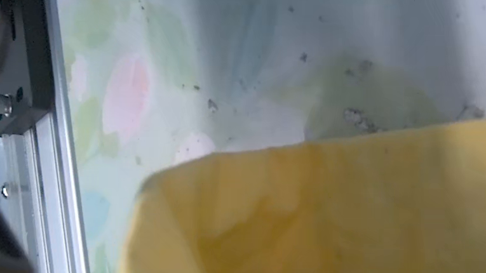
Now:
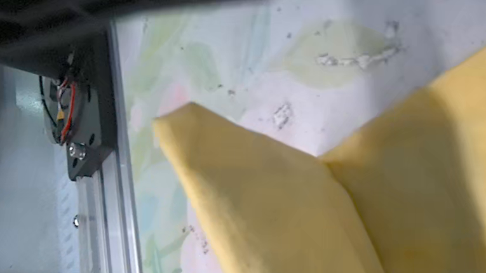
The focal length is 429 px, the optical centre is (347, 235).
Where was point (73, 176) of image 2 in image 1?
out of view
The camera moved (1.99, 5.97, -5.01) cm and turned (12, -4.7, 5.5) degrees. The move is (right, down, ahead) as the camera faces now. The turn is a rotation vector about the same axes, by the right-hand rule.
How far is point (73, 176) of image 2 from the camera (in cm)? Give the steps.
In image 1: out of view, so can't triangulate
Estimated depth ~ 32.5 cm
